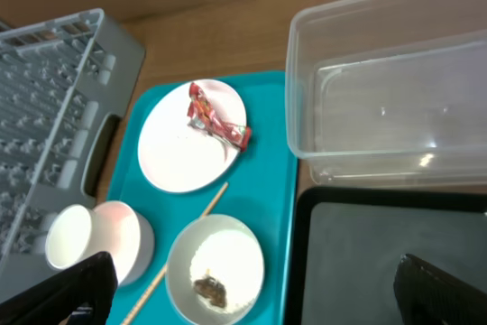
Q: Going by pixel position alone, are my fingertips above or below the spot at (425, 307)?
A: Above
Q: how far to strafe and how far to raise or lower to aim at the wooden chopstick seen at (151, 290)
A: 13.8cm to the left, 24.5cm down
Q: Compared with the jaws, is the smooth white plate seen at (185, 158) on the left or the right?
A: Left
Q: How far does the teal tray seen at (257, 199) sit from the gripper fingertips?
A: Approx. 29.1cm
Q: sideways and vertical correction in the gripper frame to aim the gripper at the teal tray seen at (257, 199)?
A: 0.3cm to the right, 13.5cm down
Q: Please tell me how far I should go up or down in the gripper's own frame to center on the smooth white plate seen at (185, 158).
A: 10.9cm down
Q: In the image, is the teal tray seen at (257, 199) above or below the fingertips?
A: Above
